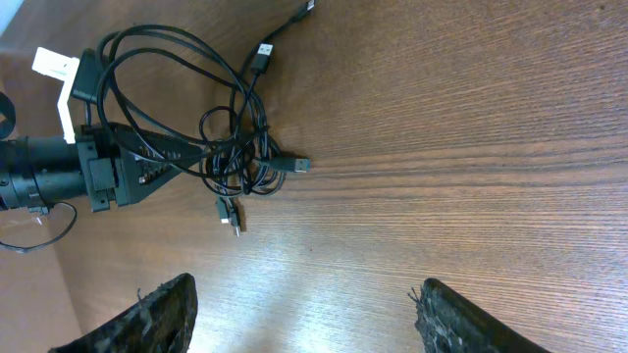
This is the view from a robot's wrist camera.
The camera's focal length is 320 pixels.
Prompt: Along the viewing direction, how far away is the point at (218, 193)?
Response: around 0.366 meters

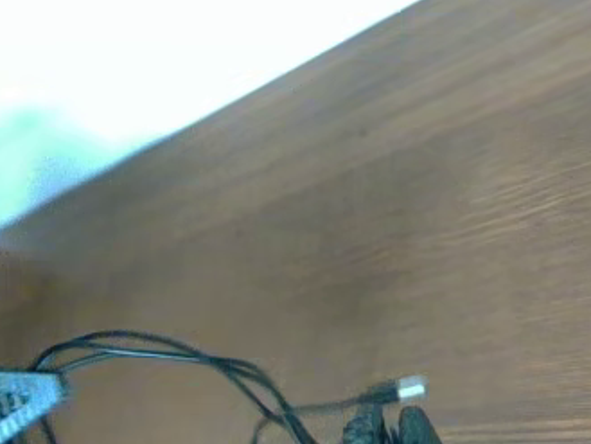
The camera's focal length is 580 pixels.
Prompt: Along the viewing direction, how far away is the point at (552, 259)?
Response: around 0.386 meters

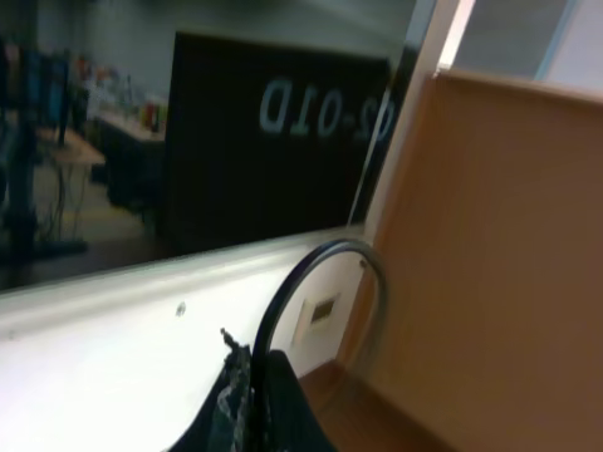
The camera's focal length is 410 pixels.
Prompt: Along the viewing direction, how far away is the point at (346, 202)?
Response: around 0.990 meters

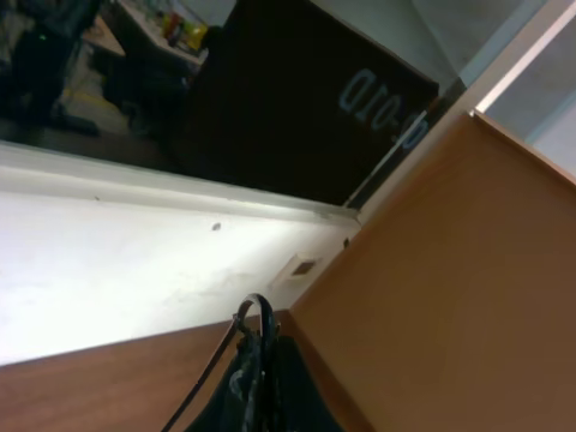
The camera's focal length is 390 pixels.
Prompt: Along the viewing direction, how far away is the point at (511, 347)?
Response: around 0.926 meters

